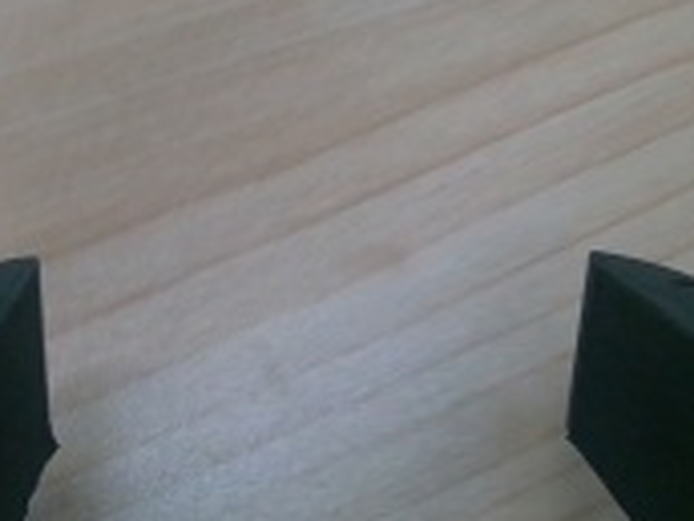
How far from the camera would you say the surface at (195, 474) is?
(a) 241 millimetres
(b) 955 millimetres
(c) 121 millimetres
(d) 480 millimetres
(c) 121 millimetres
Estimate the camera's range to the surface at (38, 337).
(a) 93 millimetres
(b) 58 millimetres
(a) 93 millimetres
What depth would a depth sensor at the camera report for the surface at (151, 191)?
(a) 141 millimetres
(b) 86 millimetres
(a) 141 millimetres
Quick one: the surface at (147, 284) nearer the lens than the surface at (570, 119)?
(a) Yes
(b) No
(a) Yes
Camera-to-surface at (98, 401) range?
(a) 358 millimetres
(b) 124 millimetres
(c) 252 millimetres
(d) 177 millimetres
(b) 124 millimetres
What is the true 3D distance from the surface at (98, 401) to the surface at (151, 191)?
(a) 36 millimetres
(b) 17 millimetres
(a) 36 millimetres
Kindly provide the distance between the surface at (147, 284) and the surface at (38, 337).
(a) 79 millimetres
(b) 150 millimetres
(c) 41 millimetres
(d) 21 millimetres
(c) 41 millimetres
